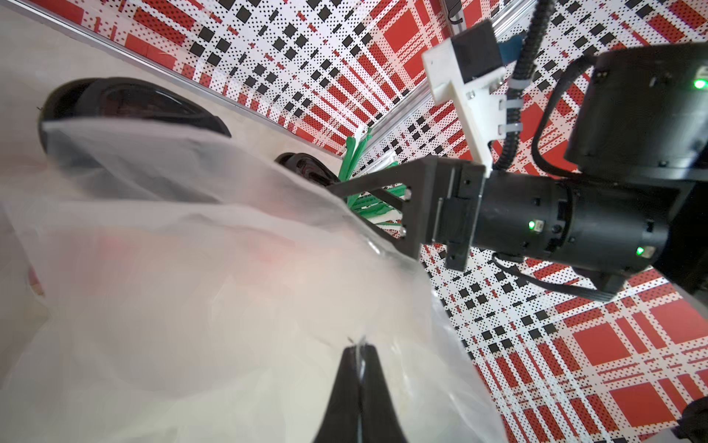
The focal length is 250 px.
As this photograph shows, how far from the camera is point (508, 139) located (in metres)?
0.180

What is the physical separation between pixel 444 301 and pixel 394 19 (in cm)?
66.2

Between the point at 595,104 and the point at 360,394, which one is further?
the point at 595,104

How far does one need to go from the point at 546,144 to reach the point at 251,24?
0.677 metres

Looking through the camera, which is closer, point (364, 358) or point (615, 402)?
point (364, 358)

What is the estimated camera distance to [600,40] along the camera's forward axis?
0.551 meters

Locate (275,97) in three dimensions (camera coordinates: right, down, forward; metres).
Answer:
(-0.198, -0.274, 0.597)

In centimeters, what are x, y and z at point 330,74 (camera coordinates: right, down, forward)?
(-6.6, -32.6, 59.8)

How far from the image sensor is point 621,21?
1.756 ft

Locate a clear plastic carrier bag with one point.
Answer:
(199,268)

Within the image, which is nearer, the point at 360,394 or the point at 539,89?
the point at 360,394

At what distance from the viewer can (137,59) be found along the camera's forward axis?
393 millimetres

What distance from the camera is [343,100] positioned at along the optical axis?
678 millimetres

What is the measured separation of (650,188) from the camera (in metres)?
0.145

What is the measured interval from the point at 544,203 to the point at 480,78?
0.087m

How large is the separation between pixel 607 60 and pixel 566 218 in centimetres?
8.8

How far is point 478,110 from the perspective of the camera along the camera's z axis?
0.176 metres

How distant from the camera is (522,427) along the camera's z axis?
0.591 meters
